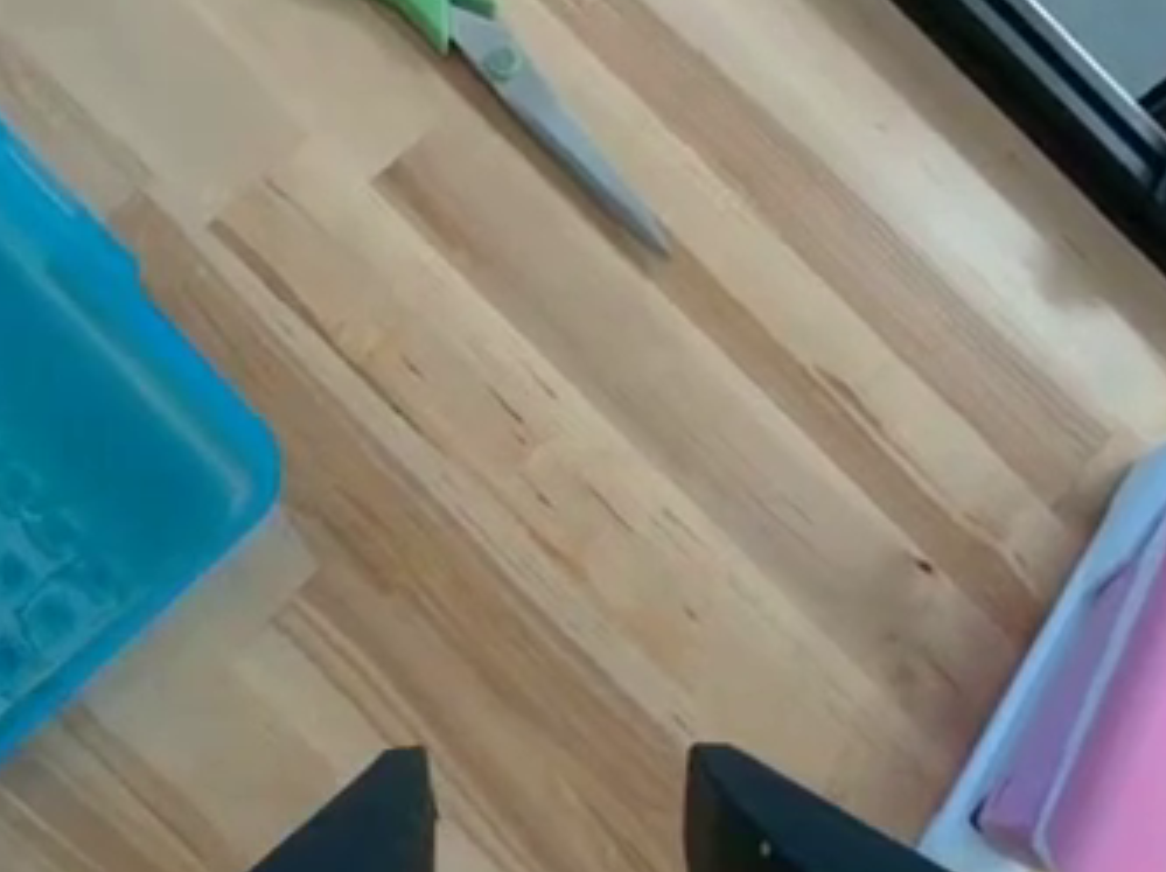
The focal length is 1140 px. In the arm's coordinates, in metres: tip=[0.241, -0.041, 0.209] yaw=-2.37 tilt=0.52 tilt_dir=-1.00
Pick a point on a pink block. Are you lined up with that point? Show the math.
Pink block: pixel (1160, 674)
Where the gripper would land: (416, 777)
Offset right in the picture ≈ 0.202 m
Offset up in the picture ≈ 0.030 m
Picture right, in the arm's axes = (cos(yaw), sin(yaw)) = (cos(-2.37), sin(-2.37)) = (-0.717, -0.697)
Picture up, in the arm's axes = (-sin(yaw), cos(yaw)) = (0.697, -0.717)
Move = offset right × picture right + offset up × picture up = 0.202 × (-0.717, -0.697) + 0.030 × (0.697, -0.717) = (-0.124, -0.162) m
Goal = tip + move = (0.241, -0.041) + (-0.124, -0.162) = (0.117, -0.203) m
Length of the move = √((-0.124)² + (-0.162)²) = 0.204 m
Lined up (within 0.02 m)? 0.204 ≥ 0.02, so no
